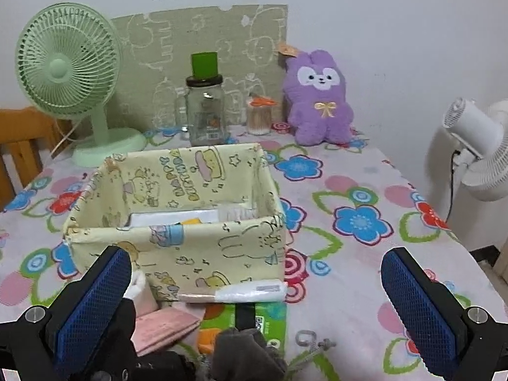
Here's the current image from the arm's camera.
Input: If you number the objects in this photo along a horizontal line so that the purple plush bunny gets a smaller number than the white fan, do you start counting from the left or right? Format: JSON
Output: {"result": "left"}
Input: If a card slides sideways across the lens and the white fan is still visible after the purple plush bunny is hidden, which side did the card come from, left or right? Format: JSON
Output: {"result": "left"}
